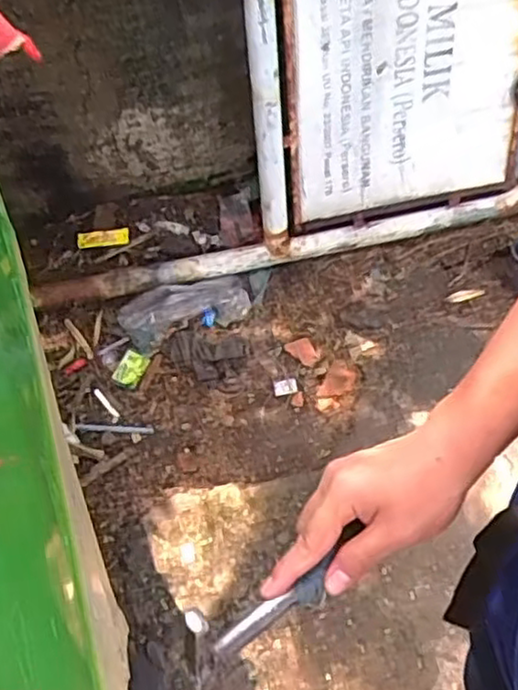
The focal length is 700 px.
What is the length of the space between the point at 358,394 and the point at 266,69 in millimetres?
663

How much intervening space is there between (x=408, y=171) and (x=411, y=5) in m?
0.342

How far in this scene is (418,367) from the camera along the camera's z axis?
1.476 m

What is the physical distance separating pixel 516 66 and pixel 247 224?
66.0 cm

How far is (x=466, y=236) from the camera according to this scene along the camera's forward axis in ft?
5.412

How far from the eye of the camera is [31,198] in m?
1.621

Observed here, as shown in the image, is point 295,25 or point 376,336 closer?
point 295,25

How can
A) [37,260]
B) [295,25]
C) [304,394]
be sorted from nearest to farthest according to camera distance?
[295,25] → [304,394] → [37,260]

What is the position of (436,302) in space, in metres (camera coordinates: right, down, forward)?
(0.389, -0.093, 1.562)

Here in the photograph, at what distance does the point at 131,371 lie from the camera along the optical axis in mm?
1518

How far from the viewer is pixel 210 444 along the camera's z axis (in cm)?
142.2

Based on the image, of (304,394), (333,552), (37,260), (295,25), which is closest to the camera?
(333,552)

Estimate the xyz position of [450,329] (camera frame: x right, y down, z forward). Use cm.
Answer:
(41.1, -3.2, 152.0)

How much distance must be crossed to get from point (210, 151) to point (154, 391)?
1.954ft

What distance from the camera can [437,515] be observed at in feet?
1.406

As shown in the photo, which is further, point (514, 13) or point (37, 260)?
point (37, 260)

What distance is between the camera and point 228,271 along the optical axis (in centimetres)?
158.6

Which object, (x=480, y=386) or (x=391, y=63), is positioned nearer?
(x=480, y=386)

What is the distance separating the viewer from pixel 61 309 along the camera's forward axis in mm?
1535

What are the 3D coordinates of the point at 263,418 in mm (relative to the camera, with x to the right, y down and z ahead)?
(8, 155, 1456)

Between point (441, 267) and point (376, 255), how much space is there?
0.486 feet

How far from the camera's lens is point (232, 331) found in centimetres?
156.0

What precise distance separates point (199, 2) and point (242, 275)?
56.5cm
